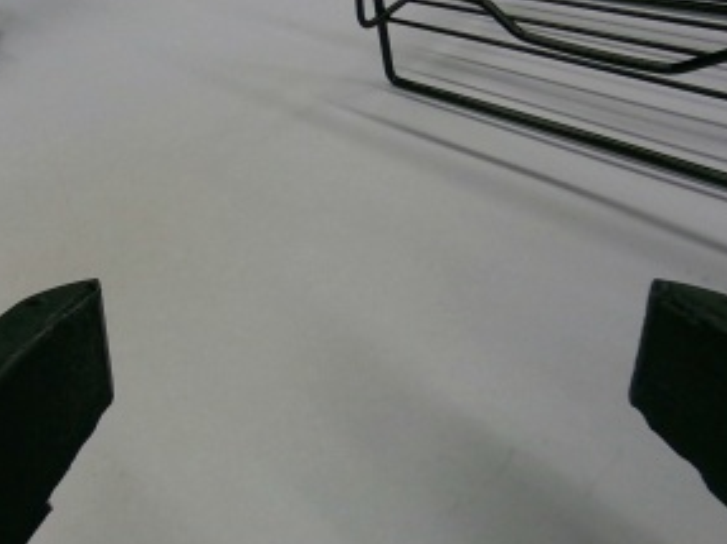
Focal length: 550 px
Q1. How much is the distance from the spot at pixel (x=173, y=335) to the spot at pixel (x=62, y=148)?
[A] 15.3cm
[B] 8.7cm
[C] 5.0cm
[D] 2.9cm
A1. [A]

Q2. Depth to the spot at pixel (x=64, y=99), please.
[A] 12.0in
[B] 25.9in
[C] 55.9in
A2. [A]

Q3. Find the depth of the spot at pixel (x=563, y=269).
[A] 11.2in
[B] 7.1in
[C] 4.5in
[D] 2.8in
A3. [B]

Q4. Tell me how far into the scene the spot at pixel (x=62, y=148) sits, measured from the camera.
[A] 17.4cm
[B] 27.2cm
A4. [B]

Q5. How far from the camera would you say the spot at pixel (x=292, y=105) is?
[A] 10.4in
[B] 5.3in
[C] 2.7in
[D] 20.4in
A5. [A]

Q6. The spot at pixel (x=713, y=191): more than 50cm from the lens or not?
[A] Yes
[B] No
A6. [B]

